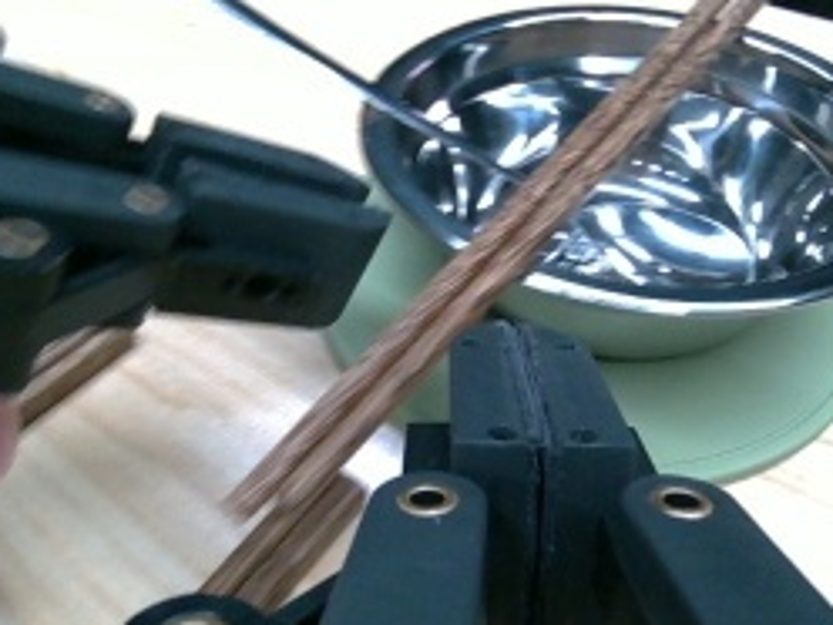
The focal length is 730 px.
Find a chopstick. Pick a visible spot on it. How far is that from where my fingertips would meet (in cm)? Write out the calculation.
Where the fingertips would meet: at (509, 405), depth ≈ 11.2 cm
Chopstick: at (297, 472), depth ≈ 10.7 cm
Ahead = object depth - fingertip depth = 10.7 - 11.2 = -0.5 cm
Right of the fingertips ≈ -3.1 cm
Down from the fingertips ≈ 1.0 cm
Distance = sqrt(ahead^2 + right^2 + down^2) = sqrt((-0.5)^2 + (-3.1)^2 + 1.0^2) = 3.3 cm
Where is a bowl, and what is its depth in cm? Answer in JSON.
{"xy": [764, 206], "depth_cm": 20.6}
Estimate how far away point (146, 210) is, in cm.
9.9
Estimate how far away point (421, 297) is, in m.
0.131
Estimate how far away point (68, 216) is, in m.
0.090
